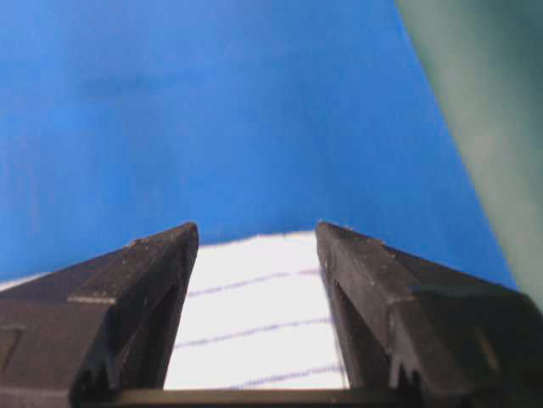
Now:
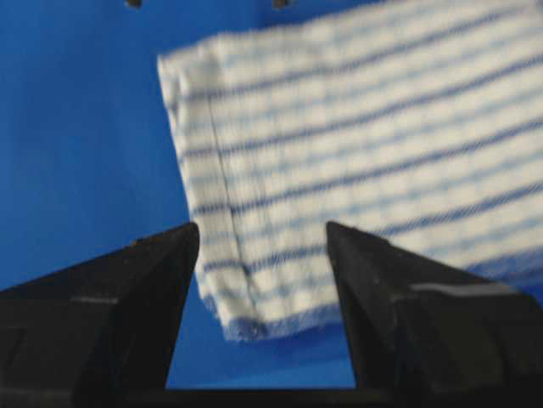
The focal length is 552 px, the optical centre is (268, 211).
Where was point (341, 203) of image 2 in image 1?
out of view
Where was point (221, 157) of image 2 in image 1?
out of view
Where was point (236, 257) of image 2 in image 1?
out of view
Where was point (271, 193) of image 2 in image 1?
out of view
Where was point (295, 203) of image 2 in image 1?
out of view
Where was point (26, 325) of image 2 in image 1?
on the gripper
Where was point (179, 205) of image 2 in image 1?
out of view
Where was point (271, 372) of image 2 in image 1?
out of view
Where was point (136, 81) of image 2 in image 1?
out of view
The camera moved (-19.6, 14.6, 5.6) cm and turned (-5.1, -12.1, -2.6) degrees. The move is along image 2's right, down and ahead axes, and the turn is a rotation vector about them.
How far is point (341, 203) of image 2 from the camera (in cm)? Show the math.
In image 1: out of view, so can't triangulate
Depth by eye: about 24.3 cm
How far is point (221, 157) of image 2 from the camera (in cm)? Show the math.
In image 1: out of view, so can't triangulate
Depth by eye: about 25.8 cm
